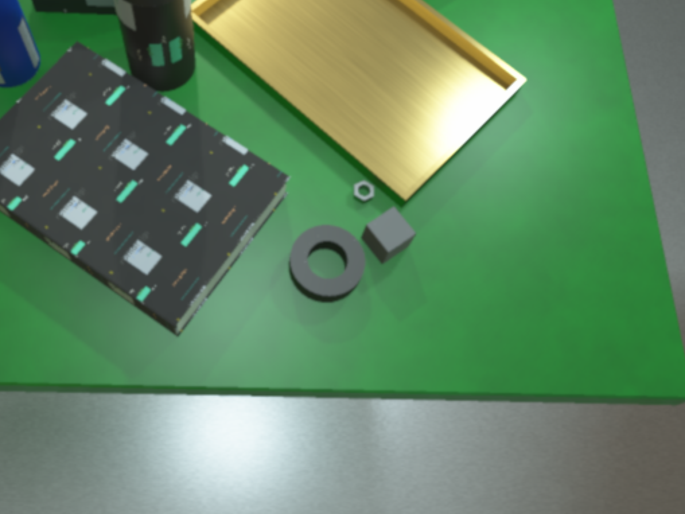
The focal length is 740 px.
What's the difference between how far the spot at pixel (230,499) is and how far the book at (124,185) is from the camera (mm)?
Answer: 851
What's the difference between how far the spot at pixel (323,102) is and how far the spot at pixel (139,34) is from the camera (mm)?
Answer: 89
What's the difference between how far the spot at pixel (380,81) is and how far the spot at pixel (116,210) is from the camera (mm)?
Answer: 108
Find the depth of the spot at pixel (132,124). (in mm)
Answer: 593
